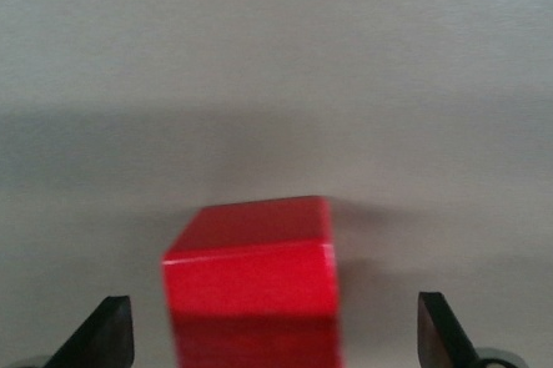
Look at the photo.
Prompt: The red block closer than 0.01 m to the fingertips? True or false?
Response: false

